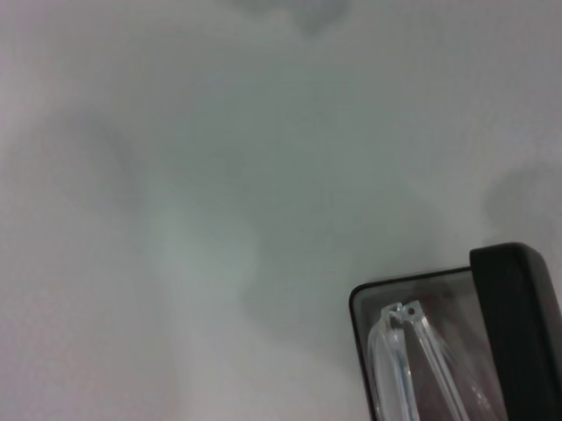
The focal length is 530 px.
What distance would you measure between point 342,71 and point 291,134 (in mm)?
41

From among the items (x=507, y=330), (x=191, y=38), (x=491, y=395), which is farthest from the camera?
(x=191, y=38)

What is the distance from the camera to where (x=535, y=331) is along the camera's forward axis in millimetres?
156

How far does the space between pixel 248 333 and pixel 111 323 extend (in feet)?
0.21

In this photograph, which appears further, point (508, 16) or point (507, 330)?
point (508, 16)

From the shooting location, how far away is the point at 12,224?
0.26 metres

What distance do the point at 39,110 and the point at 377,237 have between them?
0.18 m

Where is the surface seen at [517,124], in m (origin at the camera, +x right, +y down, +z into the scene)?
(0.106, -0.040, 0.248)

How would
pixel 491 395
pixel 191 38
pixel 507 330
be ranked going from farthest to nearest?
1. pixel 191 38
2. pixel 491 395
3. pixel 507 330

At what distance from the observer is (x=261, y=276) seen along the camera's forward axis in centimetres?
24.3

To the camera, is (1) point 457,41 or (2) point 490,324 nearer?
(2) point 490,324

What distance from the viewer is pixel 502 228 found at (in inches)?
9.37

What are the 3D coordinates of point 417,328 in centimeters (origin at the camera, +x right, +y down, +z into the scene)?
(5.4, 4.8, 22.0)

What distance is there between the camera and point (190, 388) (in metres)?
0.23

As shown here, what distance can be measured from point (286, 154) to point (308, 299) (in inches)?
2.74

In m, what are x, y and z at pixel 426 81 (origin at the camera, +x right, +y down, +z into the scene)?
(0.067, -0.063, 0.257)

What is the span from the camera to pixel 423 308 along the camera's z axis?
0.22 meters

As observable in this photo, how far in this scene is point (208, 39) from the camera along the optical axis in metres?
0.27

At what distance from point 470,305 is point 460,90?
0.335 ft

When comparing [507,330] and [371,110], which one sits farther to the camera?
[371,110]

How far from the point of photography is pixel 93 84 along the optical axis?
0.898 ft

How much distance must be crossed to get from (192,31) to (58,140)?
0.288 feet

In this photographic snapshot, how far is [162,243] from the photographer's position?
25.1 cm
